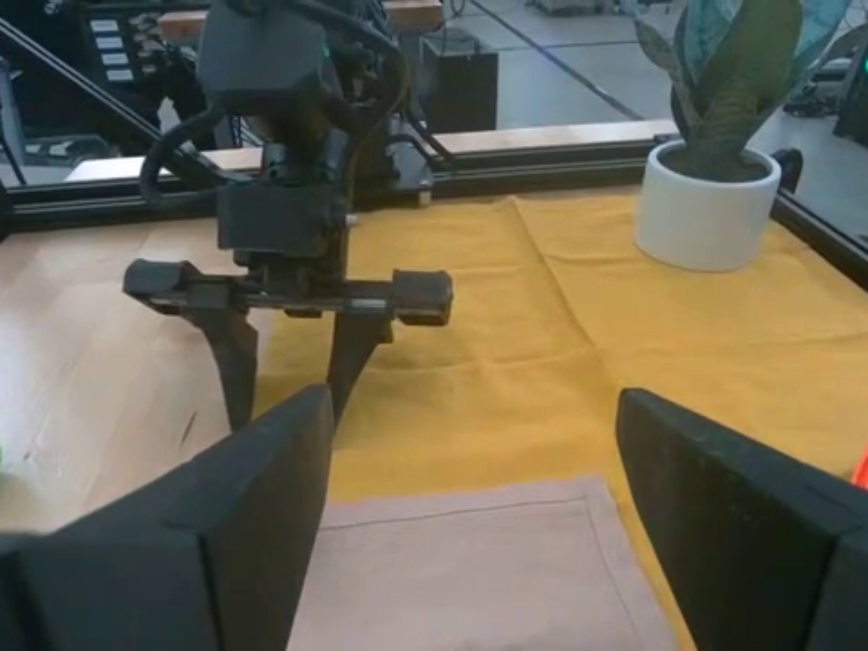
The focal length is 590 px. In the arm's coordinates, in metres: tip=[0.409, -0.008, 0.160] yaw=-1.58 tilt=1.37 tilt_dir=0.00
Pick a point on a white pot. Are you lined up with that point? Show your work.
White pot: at (704, 217)
Spot straight below the gripper: below the picture
Gap right in the picture ≈ 0.194 m
Gap up in the picture ≈ 0.331 m
Picture right, in the arm's axes = (cos(yaw), sin(yaw)) = (cos(-1.58), sin(-1.58)) = (-0.009, -1.000)
Picture up, in the arm's axes = (-sin(yaw), cos(yaw)) = (1.000, -0.009)
Move = gap right × picture right + gap up × picture up = 0.194 × (-0.009, -1.000) + 0.331 × (1.000, -0.009) = (0.329, -0.197) m
New position = tip + move = (0.409, -0.008) + (0.329, -0.197) = (0.738, -0.205) m
Length of the move = √(0.329² + (-0.197)²) = 0.383 m
Lined up (within 0.02 m)? 0.383 ≥ 0.02, so no
